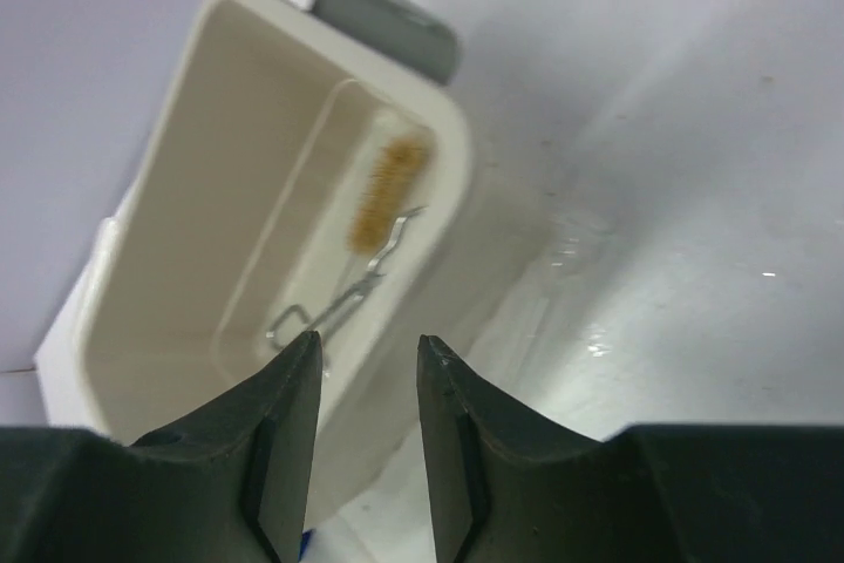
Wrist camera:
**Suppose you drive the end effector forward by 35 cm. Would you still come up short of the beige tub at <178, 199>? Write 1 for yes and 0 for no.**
0

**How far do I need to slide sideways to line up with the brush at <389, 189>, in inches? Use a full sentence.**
To line the gripper up with the brush at <389, 189>, it needs to move 0.5 in right.

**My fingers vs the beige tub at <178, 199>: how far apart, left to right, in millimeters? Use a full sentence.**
For the fingers to line up with the beige tub at <178, 199>, the hand should shift 129 mm left.

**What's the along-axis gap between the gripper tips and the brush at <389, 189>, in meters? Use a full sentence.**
For the fingertips to be even with the brush at <389, 189>, the arm must advance 0.199 m.

